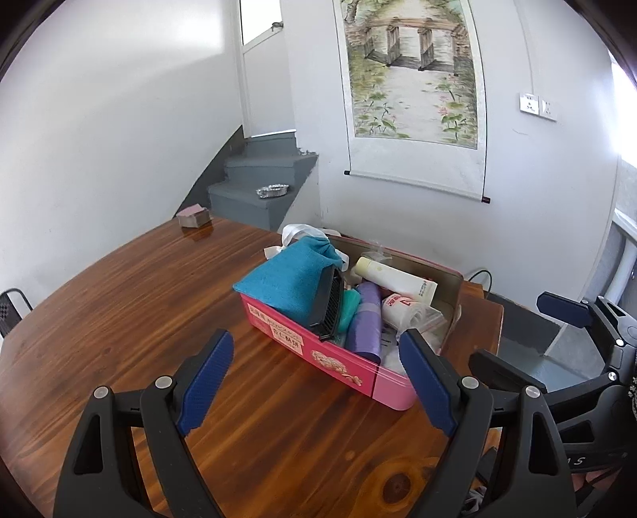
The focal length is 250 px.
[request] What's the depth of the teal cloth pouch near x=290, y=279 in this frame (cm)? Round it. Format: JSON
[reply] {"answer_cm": 27}
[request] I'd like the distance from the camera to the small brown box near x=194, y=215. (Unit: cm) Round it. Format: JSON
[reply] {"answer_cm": 65}
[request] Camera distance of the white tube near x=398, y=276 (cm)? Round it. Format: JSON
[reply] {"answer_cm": 28}
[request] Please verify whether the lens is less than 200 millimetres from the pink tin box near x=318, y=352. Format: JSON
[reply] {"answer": false}
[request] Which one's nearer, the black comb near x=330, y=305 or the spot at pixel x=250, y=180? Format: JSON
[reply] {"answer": "black comb near x=330, y=305"}
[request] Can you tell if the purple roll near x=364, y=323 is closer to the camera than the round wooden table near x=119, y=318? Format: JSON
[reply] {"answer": true}
